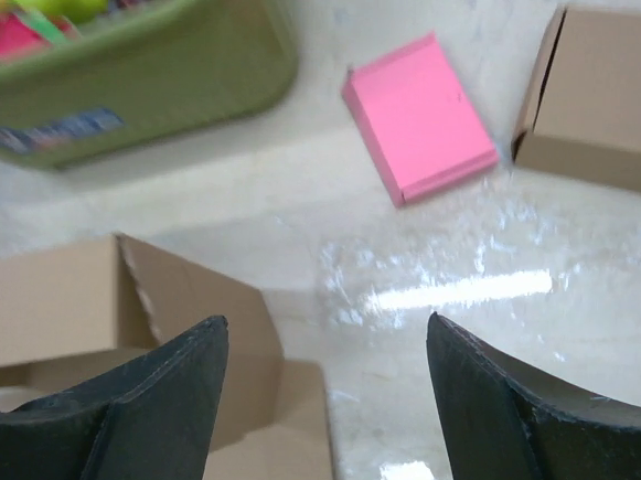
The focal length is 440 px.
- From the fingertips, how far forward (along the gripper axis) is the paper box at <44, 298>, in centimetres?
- about 5.2 centimetres
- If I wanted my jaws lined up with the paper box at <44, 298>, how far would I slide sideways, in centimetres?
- left: 14.9 centimetres
